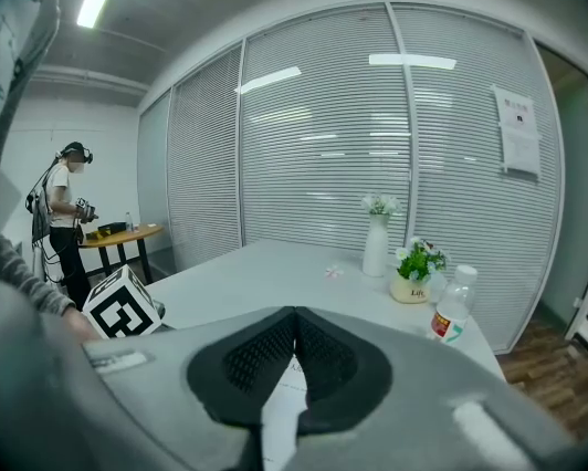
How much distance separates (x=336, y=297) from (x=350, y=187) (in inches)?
24.47

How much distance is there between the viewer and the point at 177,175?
4.747ft

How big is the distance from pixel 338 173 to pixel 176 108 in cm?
189.8

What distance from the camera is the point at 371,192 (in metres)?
0.831

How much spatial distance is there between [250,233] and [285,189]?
17.24 inches

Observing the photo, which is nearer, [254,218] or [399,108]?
[399,108]

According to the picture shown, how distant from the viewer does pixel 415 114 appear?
0.612 meters

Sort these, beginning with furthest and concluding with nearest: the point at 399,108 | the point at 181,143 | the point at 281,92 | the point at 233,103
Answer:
1. the point at 181,143
2. the point at 233,103
3. the point at 281,92
4. the point at 399,108

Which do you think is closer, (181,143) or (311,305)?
(311,305)

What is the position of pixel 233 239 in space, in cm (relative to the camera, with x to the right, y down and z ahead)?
(-48.1, 3.4, 129.0)

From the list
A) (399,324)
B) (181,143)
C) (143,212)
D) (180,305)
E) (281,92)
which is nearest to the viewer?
(399,324)

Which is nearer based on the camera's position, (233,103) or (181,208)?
(233,103)

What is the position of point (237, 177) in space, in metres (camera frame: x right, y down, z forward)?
(-0.418, -0.420, 1.137)

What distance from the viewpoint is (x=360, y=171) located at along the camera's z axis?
82.7 cm

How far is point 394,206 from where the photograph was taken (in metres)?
0.518

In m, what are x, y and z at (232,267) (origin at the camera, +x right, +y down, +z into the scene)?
(-0.268, 0.140, 0.703)

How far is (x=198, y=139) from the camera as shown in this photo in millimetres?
1238

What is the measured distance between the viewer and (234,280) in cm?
59.0

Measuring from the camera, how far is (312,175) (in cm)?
93.9

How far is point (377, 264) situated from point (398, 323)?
0.266 m

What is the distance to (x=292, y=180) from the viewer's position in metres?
0.997

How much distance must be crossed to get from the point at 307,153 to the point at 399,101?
604 millimetres

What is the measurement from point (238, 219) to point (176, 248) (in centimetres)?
110.5
